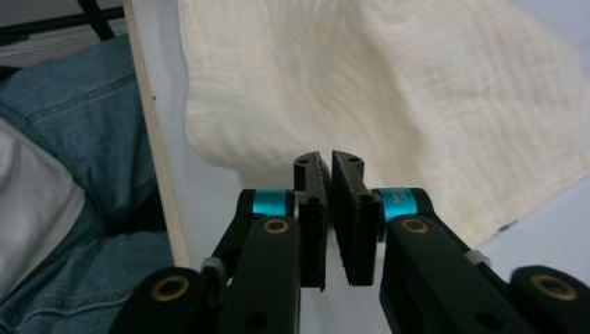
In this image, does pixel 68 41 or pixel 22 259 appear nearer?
pixel 22 259

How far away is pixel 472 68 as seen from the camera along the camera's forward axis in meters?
0.203

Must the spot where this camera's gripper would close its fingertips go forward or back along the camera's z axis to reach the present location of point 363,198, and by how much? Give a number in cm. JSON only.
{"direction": "back", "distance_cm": 3.4}

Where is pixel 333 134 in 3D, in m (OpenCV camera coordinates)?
(0.023, -0.019, 0.179)

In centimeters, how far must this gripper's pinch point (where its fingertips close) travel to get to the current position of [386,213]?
3.7

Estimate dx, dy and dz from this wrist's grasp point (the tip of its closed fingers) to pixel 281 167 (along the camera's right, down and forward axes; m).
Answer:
(-0.014, -0.006, 0.019)

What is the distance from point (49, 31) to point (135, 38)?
4.512ft

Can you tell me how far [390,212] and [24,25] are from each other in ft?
5.350

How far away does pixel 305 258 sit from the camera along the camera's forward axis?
80mm

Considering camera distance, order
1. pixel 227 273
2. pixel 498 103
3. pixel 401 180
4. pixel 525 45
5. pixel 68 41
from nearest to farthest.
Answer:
pixel 227 273, pixel 401 180, pixel 498 103, pixel 525 45, pixel 68 41

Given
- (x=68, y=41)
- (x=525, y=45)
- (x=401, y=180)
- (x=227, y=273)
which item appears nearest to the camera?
(x=227, y=273)

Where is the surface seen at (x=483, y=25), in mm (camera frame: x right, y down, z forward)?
(142, -106, 226)

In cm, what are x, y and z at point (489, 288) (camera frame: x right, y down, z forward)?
(3.3, 2.1, 5.1)

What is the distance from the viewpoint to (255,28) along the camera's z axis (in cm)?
21.5

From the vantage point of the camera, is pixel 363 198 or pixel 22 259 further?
pixel 22 259

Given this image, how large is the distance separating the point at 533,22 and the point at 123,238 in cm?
37.7

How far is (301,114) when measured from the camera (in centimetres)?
18.5

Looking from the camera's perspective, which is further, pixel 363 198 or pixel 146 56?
pixel 146 56

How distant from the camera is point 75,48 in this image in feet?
3.812

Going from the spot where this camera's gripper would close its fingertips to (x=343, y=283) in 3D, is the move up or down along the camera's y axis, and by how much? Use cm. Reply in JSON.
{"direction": "down", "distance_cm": 4.7}

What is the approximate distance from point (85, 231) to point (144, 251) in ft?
0.239

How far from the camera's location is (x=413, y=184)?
0.531ft

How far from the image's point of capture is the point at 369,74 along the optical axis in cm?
19.8

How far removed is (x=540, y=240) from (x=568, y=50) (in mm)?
152

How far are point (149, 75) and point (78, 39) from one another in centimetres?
130.5

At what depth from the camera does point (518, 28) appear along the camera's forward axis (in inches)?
8.81

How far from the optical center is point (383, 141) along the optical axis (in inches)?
6.93
